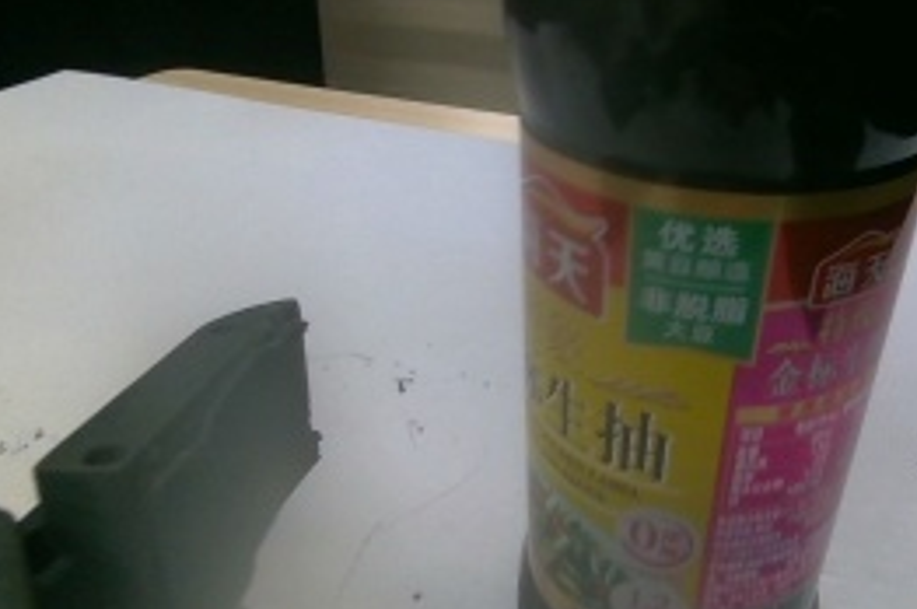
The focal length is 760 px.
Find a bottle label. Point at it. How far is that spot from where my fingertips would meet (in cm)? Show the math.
Where the fingertips would meet: at (611, 330), depth ≈ 11.2 cm
Bottle label: at (708, 295), depth ≈ 10.2 cm
Forward = object depth - fingertip depth = 10.2 - 11.2 = -1.0 cm
Right of the fingertips ≈ 1.2 cm
Down from the fingertips ≈ -0.5 cm
Total distance = √(forward² + right² + down²) = √((-1.0)² + 1.2² + (-0.5)²) = 1.6 cm
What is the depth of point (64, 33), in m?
1.144
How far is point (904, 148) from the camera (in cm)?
9.6
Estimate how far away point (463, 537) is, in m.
0.215
